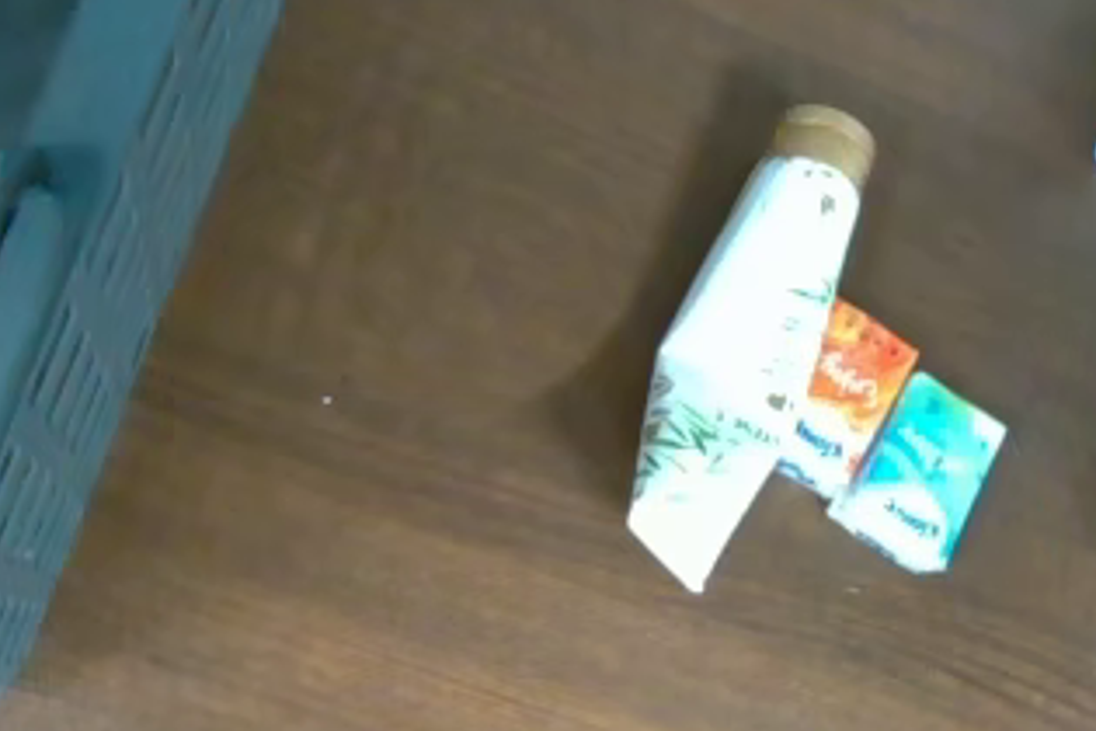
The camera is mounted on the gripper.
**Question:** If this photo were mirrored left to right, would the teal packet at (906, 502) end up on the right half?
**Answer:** no

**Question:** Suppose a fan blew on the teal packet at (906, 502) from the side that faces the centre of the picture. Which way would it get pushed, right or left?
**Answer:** right

